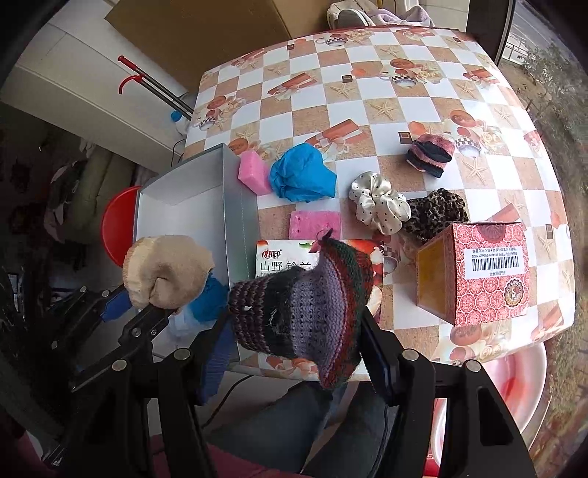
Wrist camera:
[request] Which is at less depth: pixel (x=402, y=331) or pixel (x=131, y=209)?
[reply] pixel (x=402, y=331)
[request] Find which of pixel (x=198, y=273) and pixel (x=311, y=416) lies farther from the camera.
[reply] pixel (x=311, y=416)
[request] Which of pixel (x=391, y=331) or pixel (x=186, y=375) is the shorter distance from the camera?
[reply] pixel (x=186, y=375)
